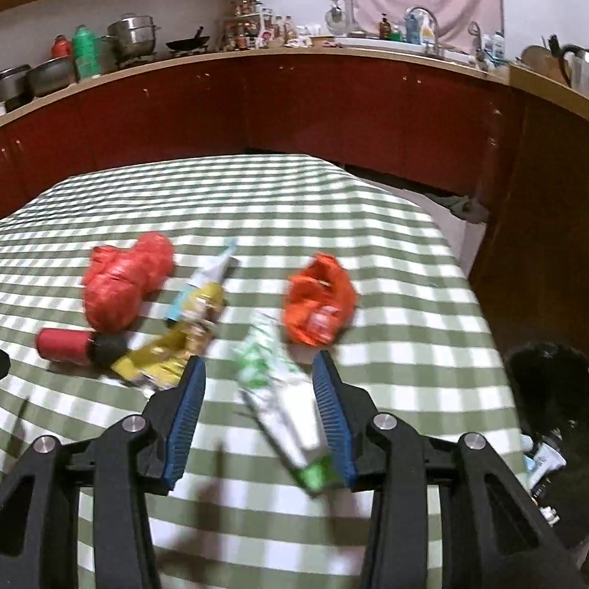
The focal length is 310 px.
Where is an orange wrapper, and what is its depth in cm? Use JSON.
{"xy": [318, 306], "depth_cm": 16.9}
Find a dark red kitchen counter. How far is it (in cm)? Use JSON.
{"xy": [254, 95], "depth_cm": 170.3}
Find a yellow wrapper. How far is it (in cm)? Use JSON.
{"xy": [183, 341], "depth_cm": 17.6}
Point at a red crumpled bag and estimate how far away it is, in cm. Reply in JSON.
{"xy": [124, 281], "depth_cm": 19.2}
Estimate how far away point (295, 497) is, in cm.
11.9
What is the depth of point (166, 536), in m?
0.107
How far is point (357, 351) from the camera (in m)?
0.173
